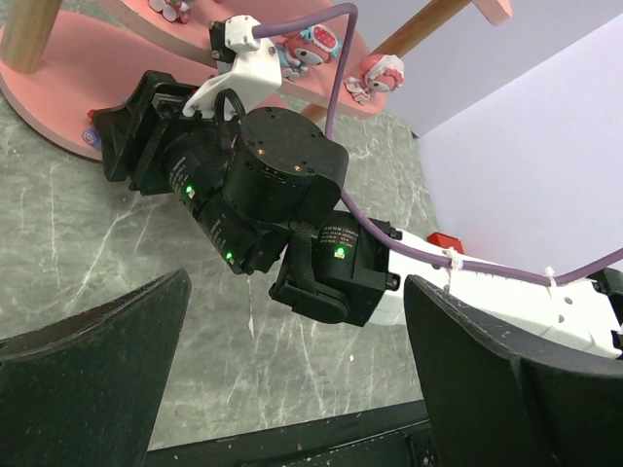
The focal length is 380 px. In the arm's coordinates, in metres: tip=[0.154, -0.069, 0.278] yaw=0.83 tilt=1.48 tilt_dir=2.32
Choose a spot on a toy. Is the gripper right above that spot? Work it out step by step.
Toy: at (382, 72)
Where the gripper would land: (74, 379)
Gap right in the picture ≈ 0.131 m
Gap up in the picture ≈ 0.296 m
Picture right, in the arm's axes = (cos(yaw), sin(yaw)) = (cos(0.83), sin(0.83)) = (0.675, 0.738)
Picture up, in the arm's axes = (-sin(yaw), cos(yaw)) = (-0.738, 0.675)
Move = gap right · picture right + gap up · picture up = 0.131 · (0.675, 0.738) + 0.296 · (-0.738, 0.675) = (-0.130, 0.296) m
New position = tip + move = (0.154, -0.069) + (-0.130, 0.296) = (0.024, 0.227) m
Length of the move = √((-0.130)² + 0.296²) = 0.323 m
Lined up (within 0.02 m)? 0.323 ≥ 0.02, so no
